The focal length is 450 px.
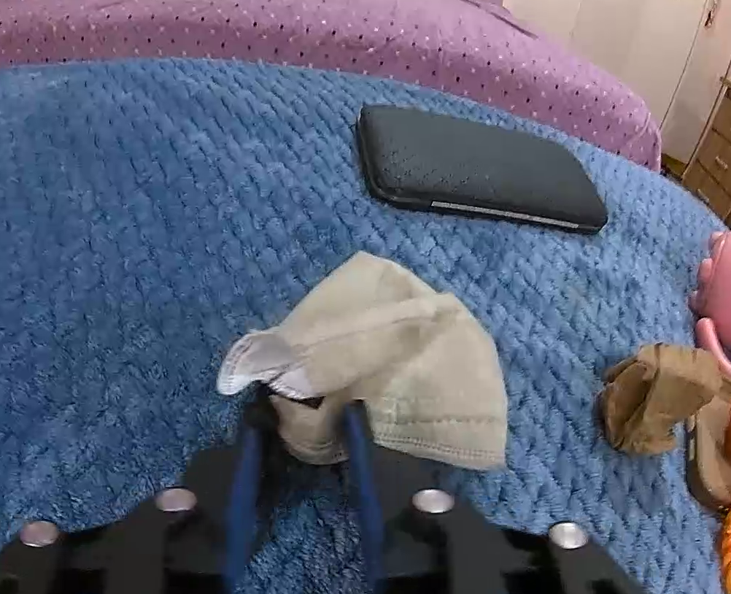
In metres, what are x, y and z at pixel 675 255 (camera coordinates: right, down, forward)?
(0.223, -0.030, 0.264)

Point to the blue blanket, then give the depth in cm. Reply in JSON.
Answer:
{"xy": [12, 353], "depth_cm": 11.3}

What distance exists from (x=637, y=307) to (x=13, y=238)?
302mm

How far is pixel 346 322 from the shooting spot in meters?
0.128

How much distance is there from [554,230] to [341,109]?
146 mm

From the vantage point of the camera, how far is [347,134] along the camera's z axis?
0.817ft

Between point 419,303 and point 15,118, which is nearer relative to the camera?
point 419,303

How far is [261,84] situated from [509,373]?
234 mm

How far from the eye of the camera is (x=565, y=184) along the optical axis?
254mm

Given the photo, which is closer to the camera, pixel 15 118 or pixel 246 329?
pixel 246 329

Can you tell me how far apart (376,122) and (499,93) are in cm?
68.6

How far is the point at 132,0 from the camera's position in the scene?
69.1 centimetres

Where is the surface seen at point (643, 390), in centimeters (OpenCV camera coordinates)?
(9.8, 3.1, 13.3)

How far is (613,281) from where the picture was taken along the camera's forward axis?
22.2 cm

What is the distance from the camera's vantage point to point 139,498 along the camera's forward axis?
0.099 m

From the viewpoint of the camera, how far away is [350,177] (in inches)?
8.80

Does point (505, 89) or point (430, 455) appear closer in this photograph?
point (430, 455)

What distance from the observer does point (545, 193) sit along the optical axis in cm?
24.2

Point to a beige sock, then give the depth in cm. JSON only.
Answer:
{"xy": [398, 353], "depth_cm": 12.9}
